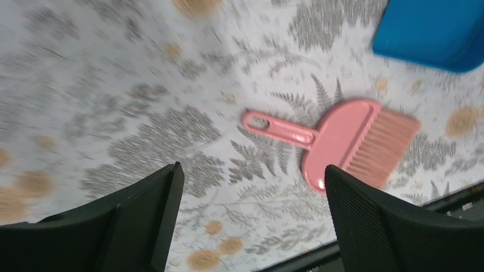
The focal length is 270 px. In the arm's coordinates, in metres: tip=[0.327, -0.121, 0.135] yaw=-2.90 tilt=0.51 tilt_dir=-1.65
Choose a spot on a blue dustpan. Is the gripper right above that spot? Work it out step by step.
Blue dustpan: at (448, 20)
Spot straight below the gripper: (232, 105)
Offset right in the picture ≈ 0.212 m
Offset up in the picture ≈ 0.079 m
Picture right, in the arm's axes = (cos(yaw), sin(yaw)) = (cos(-2.90), sin(-2.90)) = (-0.971, -0.239)
Picture up, in the arm's axes = (-sin(yaw), cos(yaw)) = (0.239, -0.971)
Move = offset right × picture right + offset up × picture up = 0.212 × (-0.971, -0.239) + 0.079 × (0.239, -0.971) = (-0.187, -0.127) m
Goal = tip + move = (0.327, -0.121) + (-0.187, -0.127) = (0.140, -0.248) m
Length of the move = √((-0.187)² + (-0.127)²) = 0.226 m
Lined up (within 0.02 m)? 0.226 ≥ 0.02, so no
